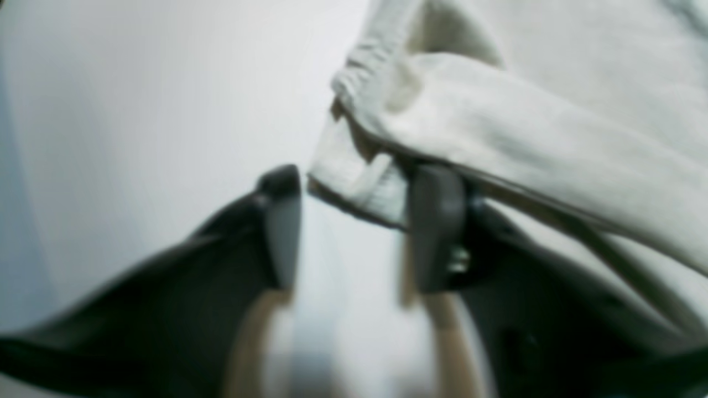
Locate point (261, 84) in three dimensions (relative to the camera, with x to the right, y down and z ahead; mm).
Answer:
(-41, -49, 125)

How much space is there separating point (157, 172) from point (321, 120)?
0.08m

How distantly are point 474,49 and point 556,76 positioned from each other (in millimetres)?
31

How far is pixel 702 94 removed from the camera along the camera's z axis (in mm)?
105

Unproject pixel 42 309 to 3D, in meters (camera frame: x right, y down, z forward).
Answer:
(-0.152, 0.051, 0.140)

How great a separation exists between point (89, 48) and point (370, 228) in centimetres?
15.4

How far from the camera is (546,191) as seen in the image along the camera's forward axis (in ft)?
0.34

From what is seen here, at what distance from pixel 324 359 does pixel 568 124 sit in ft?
0.42

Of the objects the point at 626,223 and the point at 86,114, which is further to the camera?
the point at 86,114

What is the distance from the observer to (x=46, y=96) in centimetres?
13.9

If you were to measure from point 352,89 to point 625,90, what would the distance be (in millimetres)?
98

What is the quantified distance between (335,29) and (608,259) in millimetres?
134

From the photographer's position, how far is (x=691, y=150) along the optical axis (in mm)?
103

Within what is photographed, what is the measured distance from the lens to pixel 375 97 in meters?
0.11

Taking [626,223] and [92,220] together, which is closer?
[626,223]

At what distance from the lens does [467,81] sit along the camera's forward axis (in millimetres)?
109

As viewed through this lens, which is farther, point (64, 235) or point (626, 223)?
point (64, 235)

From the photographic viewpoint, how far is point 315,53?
4.81 inches

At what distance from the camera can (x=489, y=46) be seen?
0.11m

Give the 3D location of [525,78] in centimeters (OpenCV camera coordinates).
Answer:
(6.0, -4.5, 10.9)

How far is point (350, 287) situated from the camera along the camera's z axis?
0.399ft
